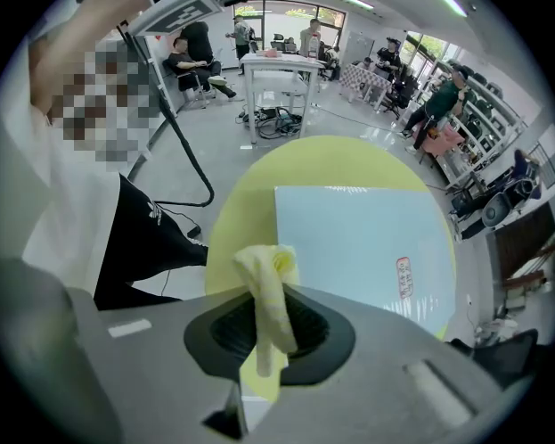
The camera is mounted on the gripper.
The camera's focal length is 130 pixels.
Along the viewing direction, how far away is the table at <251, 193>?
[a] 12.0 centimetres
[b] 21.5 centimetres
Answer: [b] 21.5 centimetres
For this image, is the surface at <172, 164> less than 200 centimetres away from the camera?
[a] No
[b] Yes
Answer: [b] Yes
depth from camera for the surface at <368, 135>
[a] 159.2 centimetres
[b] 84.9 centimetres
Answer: [a] 159.2 centimetres
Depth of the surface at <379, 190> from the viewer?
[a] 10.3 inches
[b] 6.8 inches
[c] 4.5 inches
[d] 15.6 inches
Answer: [b] 6.8 inches
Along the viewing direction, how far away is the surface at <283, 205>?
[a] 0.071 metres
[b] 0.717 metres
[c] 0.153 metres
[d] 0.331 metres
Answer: [c] 0.153 metres
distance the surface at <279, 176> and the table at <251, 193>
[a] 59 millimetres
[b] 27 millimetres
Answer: [a] 59 millimetres
